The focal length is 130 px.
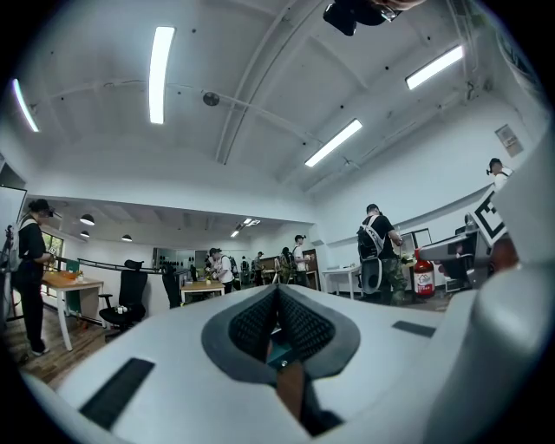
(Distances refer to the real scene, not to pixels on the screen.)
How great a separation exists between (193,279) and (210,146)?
3.453 m

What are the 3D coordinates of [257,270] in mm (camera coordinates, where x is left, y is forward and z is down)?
(820, 5466, 2116)

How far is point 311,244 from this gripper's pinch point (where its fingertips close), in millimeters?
4314

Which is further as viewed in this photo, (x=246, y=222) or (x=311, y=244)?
(x=246, y=222)

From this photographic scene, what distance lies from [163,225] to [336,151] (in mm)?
6388

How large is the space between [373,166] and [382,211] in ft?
3.604

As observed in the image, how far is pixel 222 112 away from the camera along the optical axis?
1755 mm

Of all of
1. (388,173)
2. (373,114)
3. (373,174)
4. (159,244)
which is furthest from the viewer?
(159,244)

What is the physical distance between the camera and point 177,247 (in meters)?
4.377

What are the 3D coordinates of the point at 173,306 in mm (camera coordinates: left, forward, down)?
(1377, 1282, 1131)

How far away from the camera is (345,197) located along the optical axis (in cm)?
317.6

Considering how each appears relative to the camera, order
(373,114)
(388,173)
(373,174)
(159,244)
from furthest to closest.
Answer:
(159,244)
(373,174)
(388,173)
(373,114)

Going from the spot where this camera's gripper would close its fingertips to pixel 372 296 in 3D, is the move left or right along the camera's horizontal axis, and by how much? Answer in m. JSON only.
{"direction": "right", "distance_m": 2.150}

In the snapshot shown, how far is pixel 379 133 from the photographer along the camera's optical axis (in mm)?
2026

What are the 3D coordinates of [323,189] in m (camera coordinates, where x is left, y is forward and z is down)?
(-1.404, 3.803, -0.978)

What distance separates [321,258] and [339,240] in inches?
33.22

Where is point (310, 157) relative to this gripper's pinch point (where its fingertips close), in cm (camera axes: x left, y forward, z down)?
(-62.1, 213.1, -124.3)

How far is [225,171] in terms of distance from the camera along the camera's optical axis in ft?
9.018

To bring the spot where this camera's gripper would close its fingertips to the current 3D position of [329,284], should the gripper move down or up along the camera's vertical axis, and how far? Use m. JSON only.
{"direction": "down", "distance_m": 1.794}

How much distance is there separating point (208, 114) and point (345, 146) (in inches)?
111.43

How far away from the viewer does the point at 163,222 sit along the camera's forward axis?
432.7 cm

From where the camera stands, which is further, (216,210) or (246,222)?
(246,222)

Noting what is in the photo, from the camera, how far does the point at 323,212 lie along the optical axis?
147.05 inches

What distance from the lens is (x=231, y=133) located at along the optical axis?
2.179m

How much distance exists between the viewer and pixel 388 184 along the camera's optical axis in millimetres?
2277

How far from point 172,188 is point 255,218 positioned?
1.801 m

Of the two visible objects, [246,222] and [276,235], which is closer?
[246,222]
